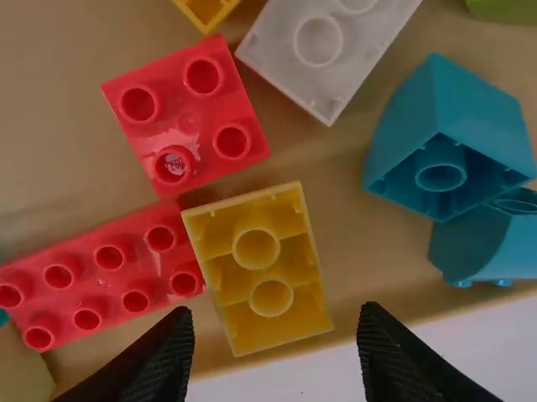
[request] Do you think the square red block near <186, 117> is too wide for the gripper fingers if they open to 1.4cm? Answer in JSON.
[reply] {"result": true}
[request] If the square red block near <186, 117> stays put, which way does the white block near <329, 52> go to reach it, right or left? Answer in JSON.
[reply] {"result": "left"}
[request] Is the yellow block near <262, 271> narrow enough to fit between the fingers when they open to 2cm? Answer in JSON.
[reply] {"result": false}
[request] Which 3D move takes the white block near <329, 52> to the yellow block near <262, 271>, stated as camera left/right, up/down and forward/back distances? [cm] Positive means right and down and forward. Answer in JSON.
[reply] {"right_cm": -2, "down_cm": 6, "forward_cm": 1}
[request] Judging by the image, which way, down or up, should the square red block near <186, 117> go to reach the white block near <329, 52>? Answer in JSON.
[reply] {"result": "up"}
